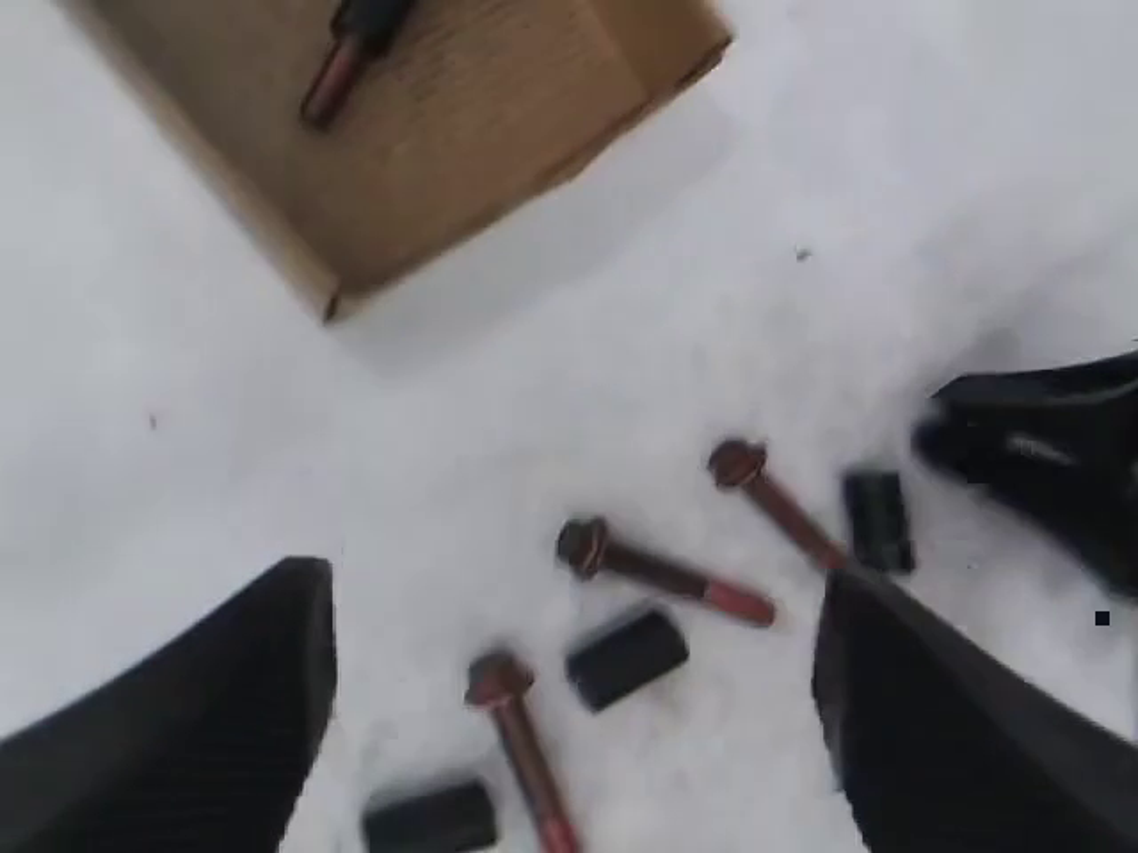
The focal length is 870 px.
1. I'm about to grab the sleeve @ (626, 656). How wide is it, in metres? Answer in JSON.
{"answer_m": 0.019}
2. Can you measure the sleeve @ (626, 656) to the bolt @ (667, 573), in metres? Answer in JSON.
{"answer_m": 0.028}
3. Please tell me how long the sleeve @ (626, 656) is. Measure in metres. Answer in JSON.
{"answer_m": 0.035}
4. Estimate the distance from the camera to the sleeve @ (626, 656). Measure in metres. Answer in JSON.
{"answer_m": 0.248}
